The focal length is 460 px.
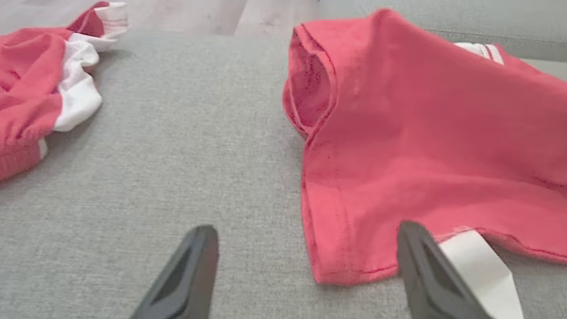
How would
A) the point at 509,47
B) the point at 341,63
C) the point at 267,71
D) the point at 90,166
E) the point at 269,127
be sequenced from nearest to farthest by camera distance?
the point at 341,63, the point at 90,166, the point at 269,127, the point at 267,71, the point at 509,47

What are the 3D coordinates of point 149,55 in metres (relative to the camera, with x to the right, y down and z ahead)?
(-0.114, -0.088, 0.406)

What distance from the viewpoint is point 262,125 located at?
1.001ft

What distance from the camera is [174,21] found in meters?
1.56

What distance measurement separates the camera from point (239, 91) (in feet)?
1.14

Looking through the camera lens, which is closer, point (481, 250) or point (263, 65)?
point (481, 250)

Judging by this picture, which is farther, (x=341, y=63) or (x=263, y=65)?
(x=263, y=65)

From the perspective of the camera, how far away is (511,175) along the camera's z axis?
254 mm

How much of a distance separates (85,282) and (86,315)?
17mm

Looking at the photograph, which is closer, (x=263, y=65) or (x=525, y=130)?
(x=525, y=130)

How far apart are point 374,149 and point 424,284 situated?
17.9 centimetres

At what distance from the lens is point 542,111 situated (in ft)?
0.78

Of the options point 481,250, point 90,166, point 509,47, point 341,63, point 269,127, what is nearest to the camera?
point 481,250

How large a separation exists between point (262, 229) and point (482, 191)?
0.12m

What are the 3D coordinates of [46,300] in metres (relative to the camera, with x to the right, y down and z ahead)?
(-0.101, 0.060, 0.195)

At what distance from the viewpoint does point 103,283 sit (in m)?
0.20

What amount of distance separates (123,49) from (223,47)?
0.09 m

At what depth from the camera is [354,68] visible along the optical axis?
24.0cm

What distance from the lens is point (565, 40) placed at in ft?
2.12

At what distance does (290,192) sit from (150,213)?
0.07 m

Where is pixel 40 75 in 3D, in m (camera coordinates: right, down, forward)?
(-0.165, -0.057, 0.323)

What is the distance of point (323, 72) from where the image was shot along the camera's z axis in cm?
24.8

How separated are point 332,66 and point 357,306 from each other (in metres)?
0.12
